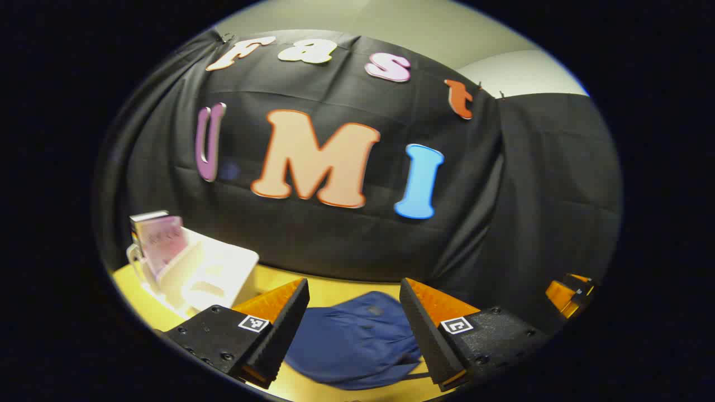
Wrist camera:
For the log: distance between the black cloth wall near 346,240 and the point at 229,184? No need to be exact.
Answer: 463mm
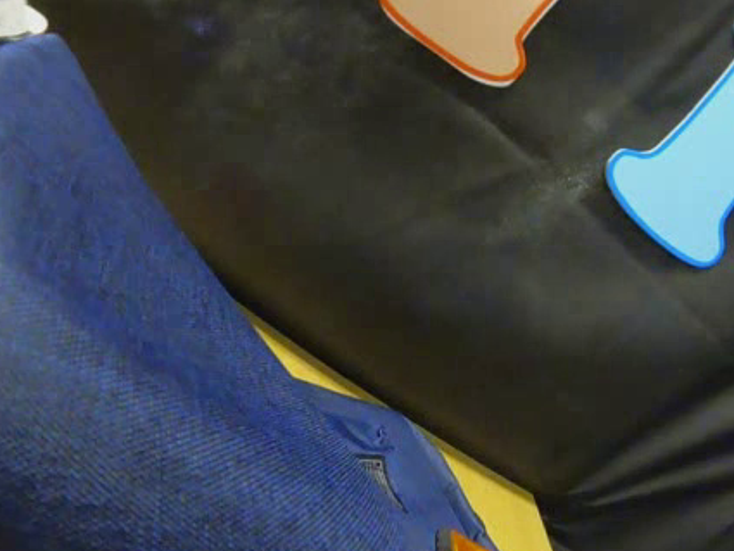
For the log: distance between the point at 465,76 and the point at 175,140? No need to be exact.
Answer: 281mm
